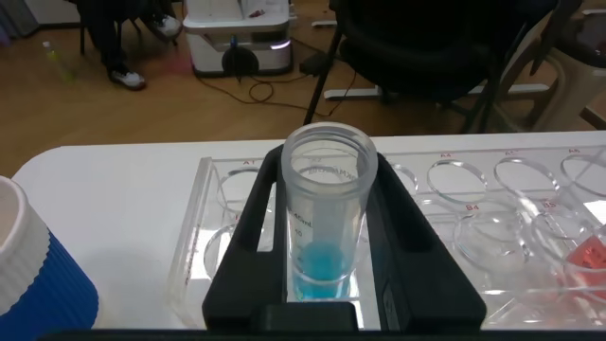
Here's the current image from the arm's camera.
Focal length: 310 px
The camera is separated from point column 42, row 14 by 225.0 cm.
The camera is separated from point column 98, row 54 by 199.3 cm.
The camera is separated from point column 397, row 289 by 8.2 cm.
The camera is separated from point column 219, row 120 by 146.9 cm.
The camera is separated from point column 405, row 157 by 17.4 cm.
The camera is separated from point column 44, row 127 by 147.6 cm.
